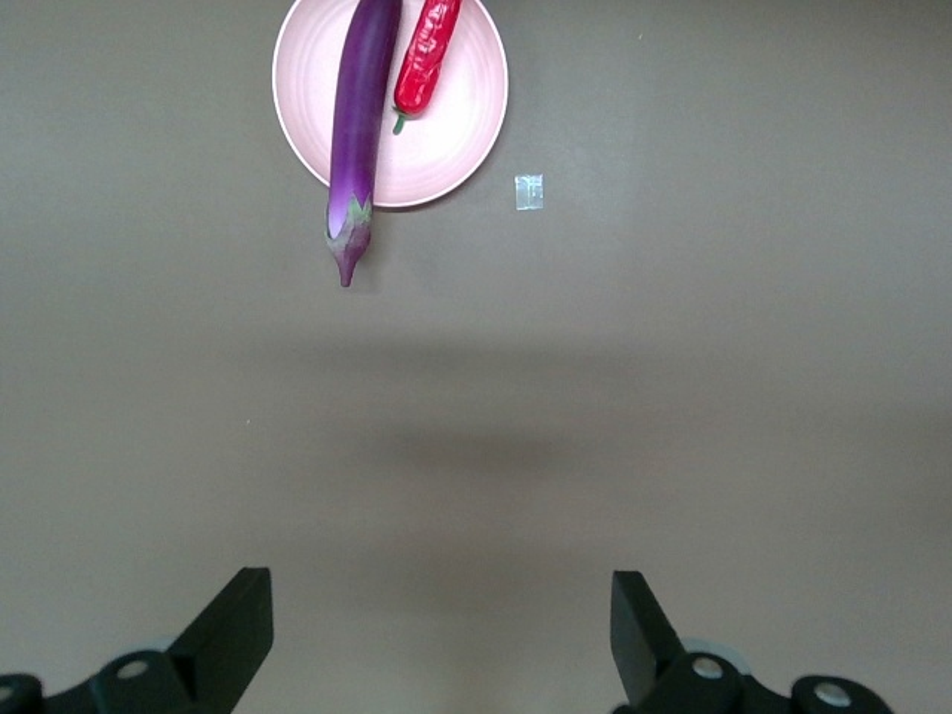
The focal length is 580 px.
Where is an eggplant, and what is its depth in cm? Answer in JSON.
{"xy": [375, 23], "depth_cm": 45.7}
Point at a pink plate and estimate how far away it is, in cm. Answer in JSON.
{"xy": [444, 145], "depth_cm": 50.8}
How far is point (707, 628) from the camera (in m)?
0.596
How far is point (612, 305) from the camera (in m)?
0.534
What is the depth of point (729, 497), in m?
0.567
